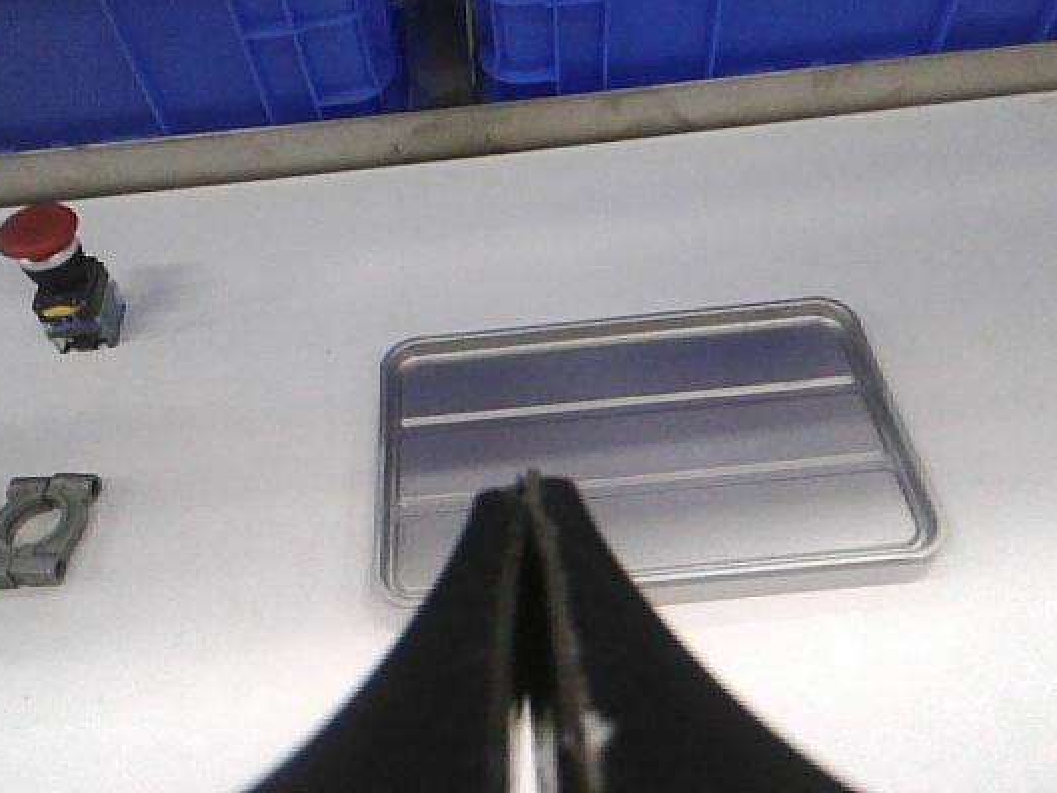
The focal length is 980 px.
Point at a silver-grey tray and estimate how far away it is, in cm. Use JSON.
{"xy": [730, 442], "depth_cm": 44.1}
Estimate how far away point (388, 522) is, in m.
0.427
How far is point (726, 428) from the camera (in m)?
0.446
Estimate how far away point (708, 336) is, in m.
0.484
